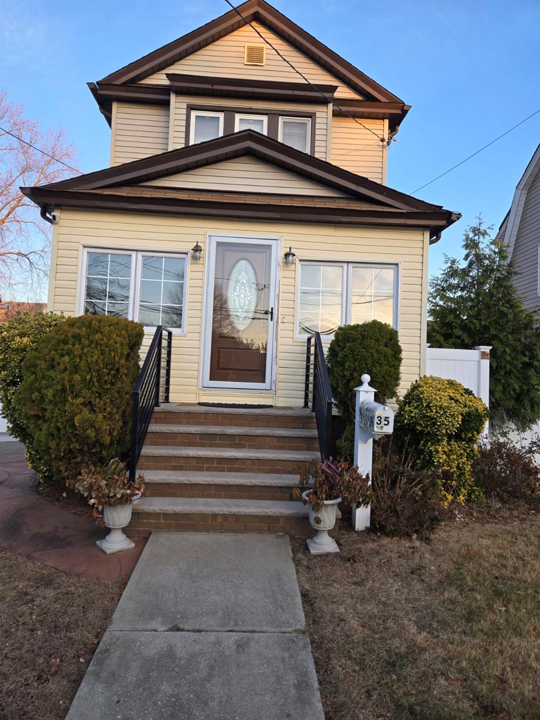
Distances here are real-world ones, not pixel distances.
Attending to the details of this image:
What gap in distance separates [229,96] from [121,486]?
7.52m

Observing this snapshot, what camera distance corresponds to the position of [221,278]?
20.3ft

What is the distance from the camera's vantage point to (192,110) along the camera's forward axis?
798 centimetres

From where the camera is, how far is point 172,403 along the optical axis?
5.82 m

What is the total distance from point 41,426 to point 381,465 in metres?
3.39

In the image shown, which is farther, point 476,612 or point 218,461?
point 218,461

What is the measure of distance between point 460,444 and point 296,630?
3159 millimetres

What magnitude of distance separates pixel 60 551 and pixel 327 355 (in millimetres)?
3375

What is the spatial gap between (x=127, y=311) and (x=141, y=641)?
456cm

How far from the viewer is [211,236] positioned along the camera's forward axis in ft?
20.1

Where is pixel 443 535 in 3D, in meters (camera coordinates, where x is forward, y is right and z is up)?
(4.15, 1.69, -1.71)

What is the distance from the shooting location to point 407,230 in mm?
6223

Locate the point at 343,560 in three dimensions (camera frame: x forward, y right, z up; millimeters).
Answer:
(3527, 613, -1665)

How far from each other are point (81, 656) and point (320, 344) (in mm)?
3589

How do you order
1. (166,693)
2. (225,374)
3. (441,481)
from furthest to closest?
(225,374), (441,481), (166,693)

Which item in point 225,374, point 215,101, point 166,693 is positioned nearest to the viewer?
point 166,693

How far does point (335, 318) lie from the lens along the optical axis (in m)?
6.32

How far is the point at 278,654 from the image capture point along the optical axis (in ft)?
7.84

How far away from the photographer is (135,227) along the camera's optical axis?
19.9ft

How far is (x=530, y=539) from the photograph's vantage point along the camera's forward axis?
13.6 feet

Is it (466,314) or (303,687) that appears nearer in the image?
(303,687)

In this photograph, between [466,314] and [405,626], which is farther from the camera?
[466,314]

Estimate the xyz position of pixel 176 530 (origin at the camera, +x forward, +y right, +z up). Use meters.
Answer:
(3.89, -0.86, -1.56)
